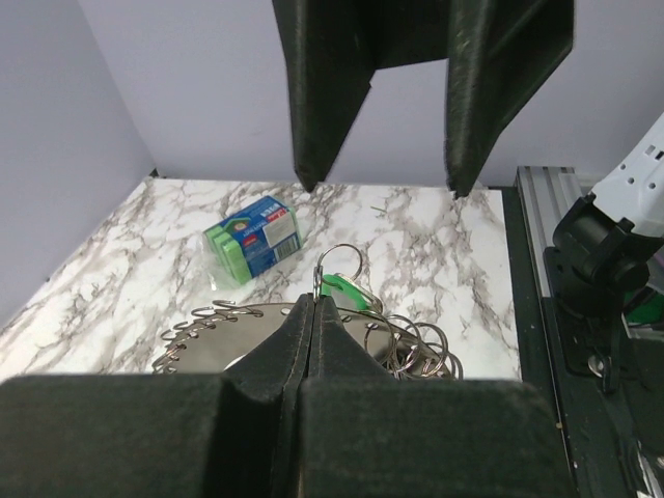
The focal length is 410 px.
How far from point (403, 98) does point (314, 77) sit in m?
0.586

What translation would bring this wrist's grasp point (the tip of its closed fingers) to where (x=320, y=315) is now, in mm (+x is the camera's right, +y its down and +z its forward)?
(2, 0, -29)

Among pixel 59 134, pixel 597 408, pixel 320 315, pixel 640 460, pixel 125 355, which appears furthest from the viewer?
pixel 59 134

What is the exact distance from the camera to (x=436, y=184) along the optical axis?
30.39 inches

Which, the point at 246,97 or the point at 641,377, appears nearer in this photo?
the point at 641,377

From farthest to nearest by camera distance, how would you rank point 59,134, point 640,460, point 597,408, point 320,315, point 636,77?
1. point 59,134
2. point 636,77
3. point 597,408
4. point 640,460
5. point 320,315

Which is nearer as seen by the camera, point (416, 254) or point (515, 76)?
point (515, 76)

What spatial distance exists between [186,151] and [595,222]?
2.464ft

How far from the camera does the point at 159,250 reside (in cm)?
67.6

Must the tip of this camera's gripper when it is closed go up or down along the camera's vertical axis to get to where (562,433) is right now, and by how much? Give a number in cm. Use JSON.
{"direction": "down", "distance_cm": 16.1}

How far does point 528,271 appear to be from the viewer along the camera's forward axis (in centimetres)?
56.6

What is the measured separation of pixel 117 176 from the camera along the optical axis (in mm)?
789

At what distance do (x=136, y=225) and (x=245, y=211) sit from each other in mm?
263

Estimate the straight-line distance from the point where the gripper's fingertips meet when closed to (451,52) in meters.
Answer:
0.092

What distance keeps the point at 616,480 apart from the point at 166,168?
91.4cm

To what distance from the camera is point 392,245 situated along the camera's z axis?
625 mm

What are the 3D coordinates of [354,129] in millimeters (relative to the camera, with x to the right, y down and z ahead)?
(35, -223, 726)

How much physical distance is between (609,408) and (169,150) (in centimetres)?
86.2

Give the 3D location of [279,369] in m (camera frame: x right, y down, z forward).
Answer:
(-0.011, 0.023, 0.081)

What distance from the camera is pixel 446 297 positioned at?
0.541 m

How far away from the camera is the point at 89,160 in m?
0.724

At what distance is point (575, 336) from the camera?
467 mm

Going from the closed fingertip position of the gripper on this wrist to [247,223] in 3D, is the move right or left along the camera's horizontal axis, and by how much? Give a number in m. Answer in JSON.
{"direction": "left", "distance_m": 0.119}

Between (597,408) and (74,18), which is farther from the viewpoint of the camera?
(74,18)

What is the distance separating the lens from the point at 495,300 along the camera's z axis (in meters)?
0.527

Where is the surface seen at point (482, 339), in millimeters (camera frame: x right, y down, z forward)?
(178, 103, 487)

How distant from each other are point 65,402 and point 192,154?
896mm
